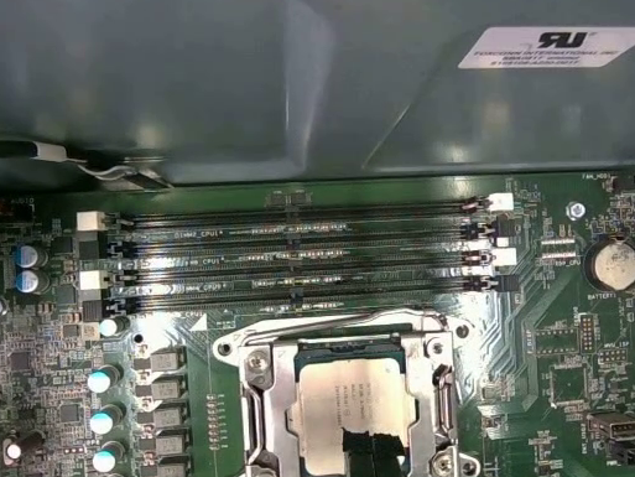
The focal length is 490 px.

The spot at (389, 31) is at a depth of 8 centimeters.
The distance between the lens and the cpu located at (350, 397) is 18 centimeters.
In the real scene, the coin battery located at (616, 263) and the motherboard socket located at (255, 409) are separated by 16 centimeters, point to point.
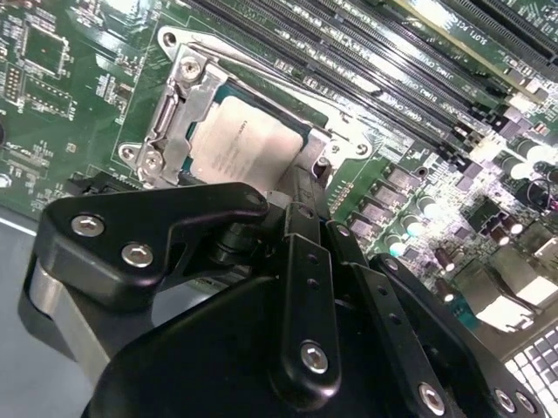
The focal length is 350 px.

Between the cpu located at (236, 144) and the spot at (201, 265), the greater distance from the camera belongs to the cpu located at (236, 144).
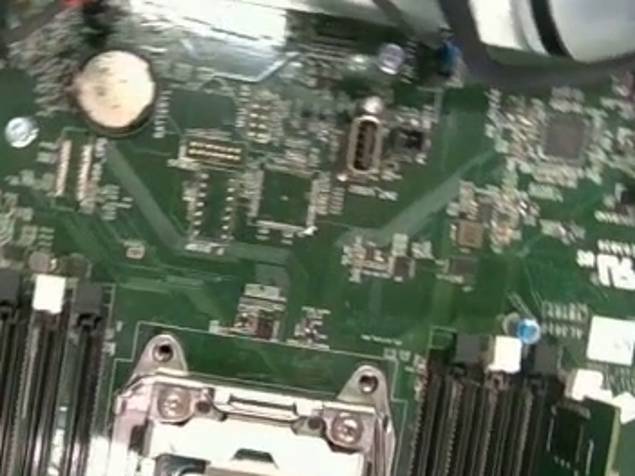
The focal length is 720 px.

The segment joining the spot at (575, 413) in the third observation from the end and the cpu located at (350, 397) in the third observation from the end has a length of 10 centimeters.
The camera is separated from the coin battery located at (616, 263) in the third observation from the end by 20 centimeters.
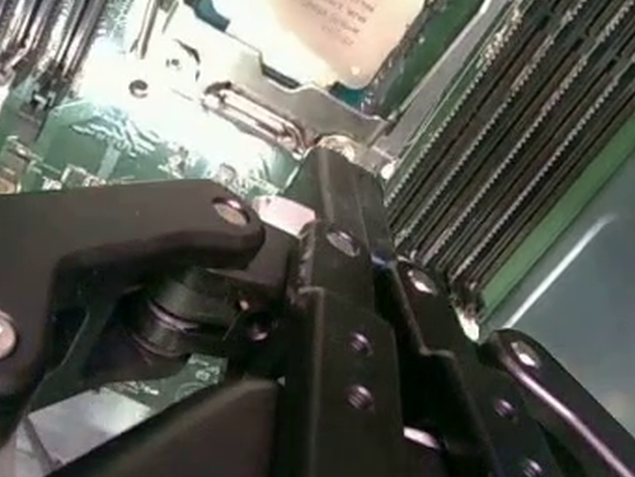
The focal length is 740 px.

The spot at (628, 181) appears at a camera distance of 20 centimeters.
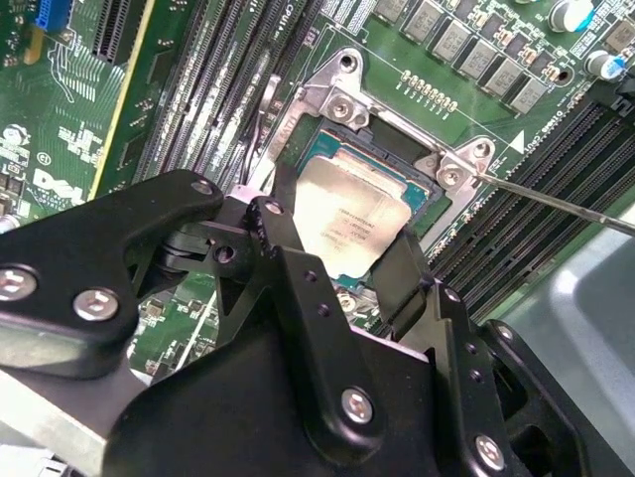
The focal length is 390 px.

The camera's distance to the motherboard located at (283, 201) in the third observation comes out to 20 centimeters.
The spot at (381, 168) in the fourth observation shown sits 20 centimeters from the camera.
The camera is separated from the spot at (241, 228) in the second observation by 11 centimeters.
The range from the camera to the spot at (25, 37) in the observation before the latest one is 18 centimeters.
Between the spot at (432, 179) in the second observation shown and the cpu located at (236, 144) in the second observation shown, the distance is 10 centimeters.
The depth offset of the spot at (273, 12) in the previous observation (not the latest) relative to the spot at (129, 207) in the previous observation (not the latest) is 7 centimeters.
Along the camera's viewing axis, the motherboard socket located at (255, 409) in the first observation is 19 centimeters out.
